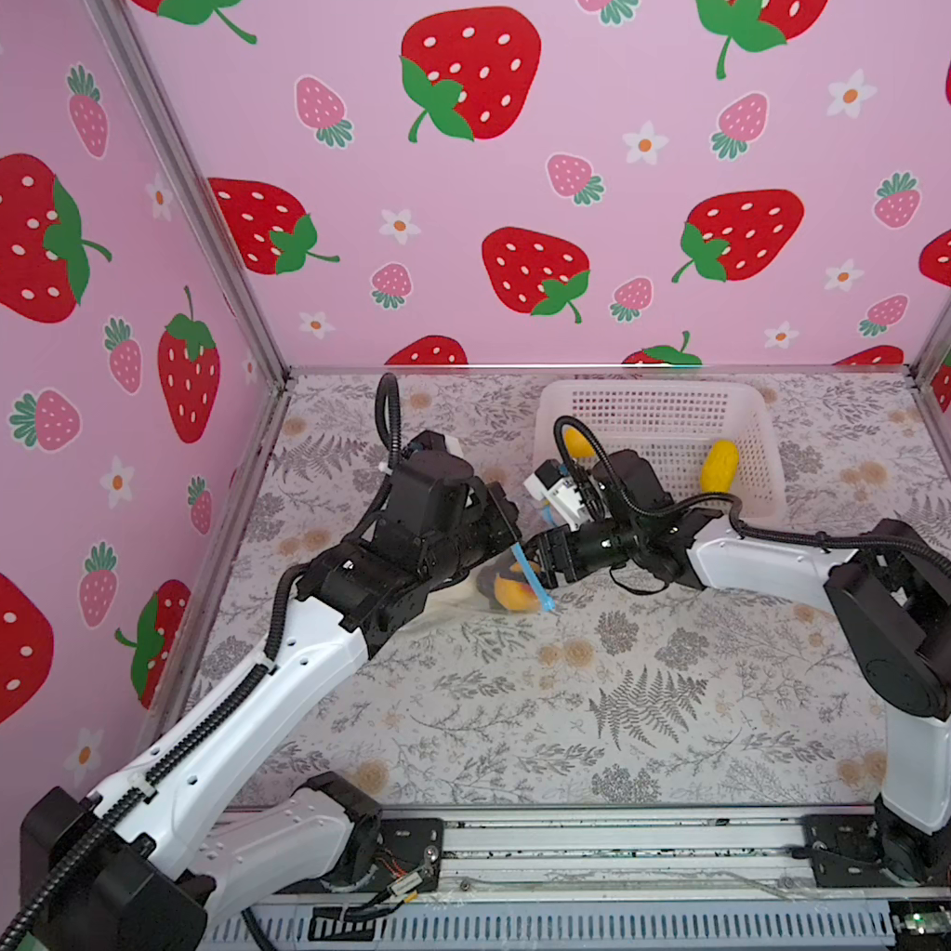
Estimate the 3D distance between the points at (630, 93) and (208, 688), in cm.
95.6
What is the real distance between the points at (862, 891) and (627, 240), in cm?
90.7
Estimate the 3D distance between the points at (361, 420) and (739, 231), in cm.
70.1
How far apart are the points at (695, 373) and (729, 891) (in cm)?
79.9
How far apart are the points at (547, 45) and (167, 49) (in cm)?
47.4
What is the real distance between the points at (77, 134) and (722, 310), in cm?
93.2
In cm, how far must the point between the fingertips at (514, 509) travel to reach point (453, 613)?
23.7
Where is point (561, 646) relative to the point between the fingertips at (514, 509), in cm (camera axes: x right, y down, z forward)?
5.4, 19.9, 13.5
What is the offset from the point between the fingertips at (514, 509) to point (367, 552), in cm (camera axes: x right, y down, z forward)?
-10.4, 1.0, -22.5
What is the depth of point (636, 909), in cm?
72.6
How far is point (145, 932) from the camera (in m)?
0.391
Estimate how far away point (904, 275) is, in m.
1.132
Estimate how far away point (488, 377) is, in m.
1.240
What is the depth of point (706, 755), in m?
0.829
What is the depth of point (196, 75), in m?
0.877
